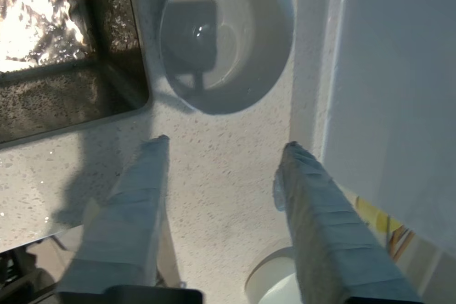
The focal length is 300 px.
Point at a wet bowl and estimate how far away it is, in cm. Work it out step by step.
Pixel: (225, 37)
Opposite edges: (161, 57), (287, 57)
Apparent size = 287 − 161 = 126 px
Actual size ≈ 12.2 cm
Distance from the camera = focal length × actual size / apparent size = 300 × 12.2 / 126 = 29.0 cm
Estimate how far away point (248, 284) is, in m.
0.452
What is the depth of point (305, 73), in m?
0.335
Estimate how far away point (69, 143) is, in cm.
27.5
